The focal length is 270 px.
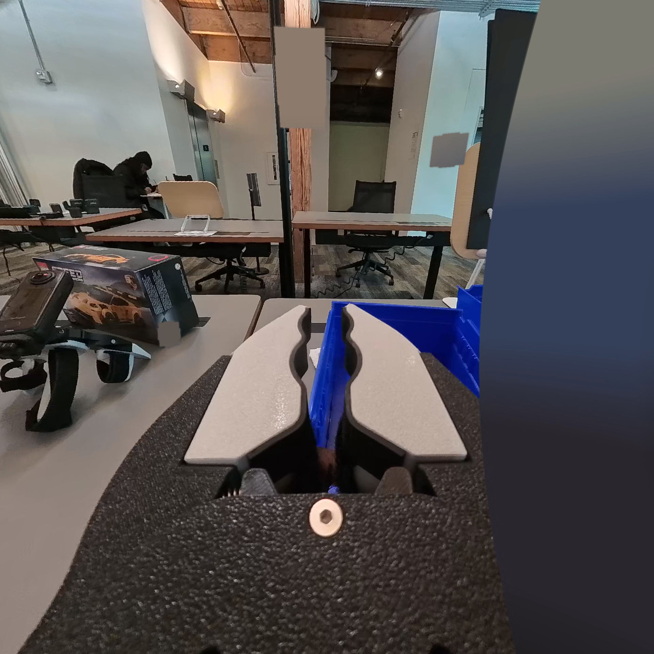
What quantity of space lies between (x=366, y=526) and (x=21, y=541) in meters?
0.351

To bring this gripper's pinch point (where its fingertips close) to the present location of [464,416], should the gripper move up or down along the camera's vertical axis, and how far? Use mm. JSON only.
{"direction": "down", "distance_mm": 33}

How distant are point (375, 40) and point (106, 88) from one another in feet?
14.340

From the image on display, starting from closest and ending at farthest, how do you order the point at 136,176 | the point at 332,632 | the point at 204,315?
the point at 332,632
the point at 204,315
the point at 136,176

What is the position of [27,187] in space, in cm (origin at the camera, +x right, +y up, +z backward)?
(-435.5, 202.8, -398.9)

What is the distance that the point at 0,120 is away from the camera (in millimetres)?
3611

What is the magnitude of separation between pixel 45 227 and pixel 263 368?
7.712ft

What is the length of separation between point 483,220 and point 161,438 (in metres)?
0.706

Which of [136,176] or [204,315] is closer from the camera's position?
[204,315]

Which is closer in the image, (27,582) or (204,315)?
(27,582)

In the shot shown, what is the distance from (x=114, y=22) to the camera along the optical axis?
3.290m

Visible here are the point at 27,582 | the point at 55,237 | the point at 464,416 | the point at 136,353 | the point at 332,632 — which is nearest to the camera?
the point at 332,632

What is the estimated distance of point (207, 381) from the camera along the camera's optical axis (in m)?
0.085

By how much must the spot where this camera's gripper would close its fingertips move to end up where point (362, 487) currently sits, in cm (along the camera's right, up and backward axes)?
(3.5, -16.6, -12.5)

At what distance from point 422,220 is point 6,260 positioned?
486.3 centimetres

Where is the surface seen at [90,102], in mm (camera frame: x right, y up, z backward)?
(-3102, 2945, -3603)

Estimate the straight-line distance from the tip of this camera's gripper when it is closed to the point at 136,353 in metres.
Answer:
0.404

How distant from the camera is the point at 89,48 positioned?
11.078 ft

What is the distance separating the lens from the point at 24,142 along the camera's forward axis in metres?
3.747

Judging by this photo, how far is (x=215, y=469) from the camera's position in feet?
0.204

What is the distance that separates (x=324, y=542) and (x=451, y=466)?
0.033 m

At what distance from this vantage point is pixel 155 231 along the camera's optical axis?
5.757 feet

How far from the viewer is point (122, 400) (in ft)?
1.241

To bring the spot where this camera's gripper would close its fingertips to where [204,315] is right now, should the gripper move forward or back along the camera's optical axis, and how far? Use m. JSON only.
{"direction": "forward", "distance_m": 0.473}

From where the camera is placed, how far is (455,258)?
4.127 m

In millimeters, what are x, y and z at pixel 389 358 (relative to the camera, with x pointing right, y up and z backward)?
(21, -11, -92)

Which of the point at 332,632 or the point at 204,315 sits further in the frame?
the point at 204,315
